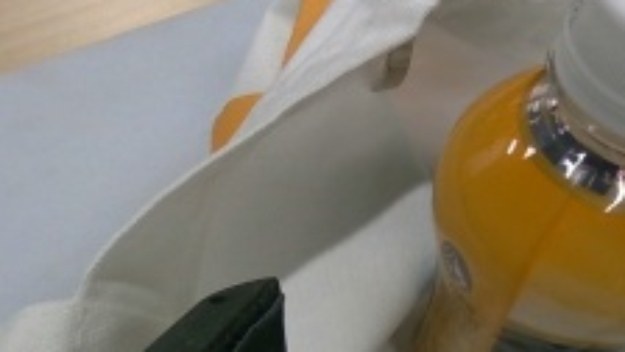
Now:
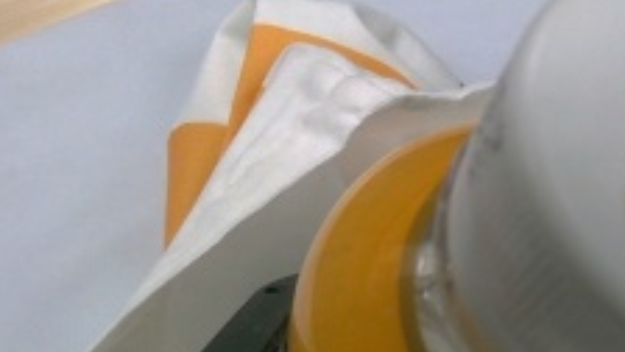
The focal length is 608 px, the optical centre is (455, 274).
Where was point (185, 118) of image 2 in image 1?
[233, 95]
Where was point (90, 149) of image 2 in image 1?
[128, 149]
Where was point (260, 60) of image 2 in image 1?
[313, 14]
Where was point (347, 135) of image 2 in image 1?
[421, 18]
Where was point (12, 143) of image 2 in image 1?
[49, 144]
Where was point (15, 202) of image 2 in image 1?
[46, 199]
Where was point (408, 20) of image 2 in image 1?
hidden
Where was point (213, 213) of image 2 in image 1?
[267, 110]
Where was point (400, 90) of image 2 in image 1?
out of view
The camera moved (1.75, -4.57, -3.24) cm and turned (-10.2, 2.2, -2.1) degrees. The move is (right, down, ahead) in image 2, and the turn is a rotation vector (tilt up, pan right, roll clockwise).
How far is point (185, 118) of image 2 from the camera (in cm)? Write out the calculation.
In image 1: (233, 95)
Lens distortion: small
With the camera's turn undone = (233, 95) rotated by (10.2, -2.2, 2.1) degrees = (198, -44)
Disparity in y = -44 − 118 = -162 px
Pixels from centre = -44 − 274 = -318 px
Depth = (focal length × move down − pixels from centre × move ahead) / disparity = (608 × (-4.57) − (-318) × (-3.24)) / (-162) = (-2778.56 − 1030.32) / (-162) = -3808.88 / (-162) = 23.5 cm
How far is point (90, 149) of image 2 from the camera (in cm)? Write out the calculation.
In image 1: (128, 149)
Lens distortion: small
With the camera's turn undone = (128, 149) rotated by (10.2, -2.2, 2.1) degrees = (84, 13)
Disparity in y = 13 − 149 = -136 px
Pixels from centre = 13 − 274 = -261 px
Depth = (focal length × move down − pixels from centre × move ahead) / disparity = (608 × (-4.57) − (-261) × (-3.24)) / (-136) = (-2778.56 − 845.64) / (-136) = -3624.2 / (-136) = 26.6 cm
